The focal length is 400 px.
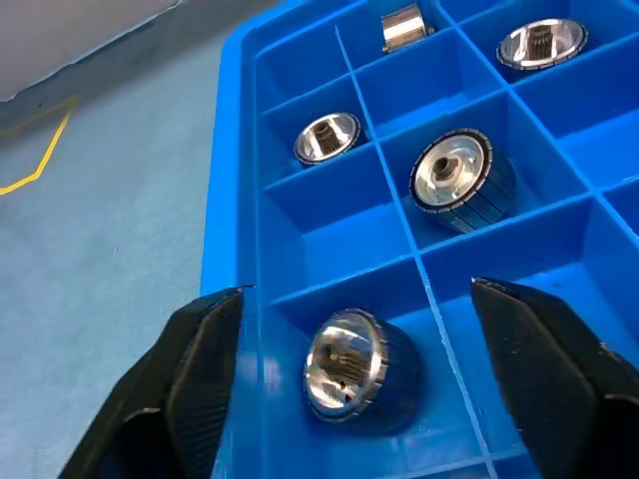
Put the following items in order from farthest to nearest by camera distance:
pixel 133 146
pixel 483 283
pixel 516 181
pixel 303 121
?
pixel 133 146, pixel 303 121, pixel 516 181, pixel 483 283

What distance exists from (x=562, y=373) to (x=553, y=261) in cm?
7.6

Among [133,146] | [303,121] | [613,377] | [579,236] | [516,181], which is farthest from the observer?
[133,146]

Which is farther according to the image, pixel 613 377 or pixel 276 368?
pixel 276 368

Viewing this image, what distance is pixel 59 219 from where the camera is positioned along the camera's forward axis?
0.312m

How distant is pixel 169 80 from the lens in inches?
14.56

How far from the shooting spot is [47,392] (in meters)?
0.214

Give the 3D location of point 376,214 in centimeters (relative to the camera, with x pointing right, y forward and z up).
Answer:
(2.6, 17.6, 1.5)

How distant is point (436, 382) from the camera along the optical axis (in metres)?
0.128

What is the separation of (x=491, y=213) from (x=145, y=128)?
1.003 ft

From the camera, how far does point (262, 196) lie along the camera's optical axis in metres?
0.161

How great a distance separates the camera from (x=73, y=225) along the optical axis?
0.300 m

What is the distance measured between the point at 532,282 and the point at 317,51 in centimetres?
16.0

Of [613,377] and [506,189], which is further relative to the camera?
[506,189]

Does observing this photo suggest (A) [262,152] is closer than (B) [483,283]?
No

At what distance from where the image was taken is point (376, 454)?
12.3 cm

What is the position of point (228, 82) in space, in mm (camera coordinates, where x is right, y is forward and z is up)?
(-46, 192, 83)

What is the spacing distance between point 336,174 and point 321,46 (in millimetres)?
91

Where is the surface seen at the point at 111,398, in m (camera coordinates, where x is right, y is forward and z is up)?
(-0.035, 0.065, -0.025)

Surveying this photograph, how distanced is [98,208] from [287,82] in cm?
18.3

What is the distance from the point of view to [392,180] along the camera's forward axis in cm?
15.6

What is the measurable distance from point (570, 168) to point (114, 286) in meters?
0.244

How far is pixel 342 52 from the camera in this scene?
209 mm
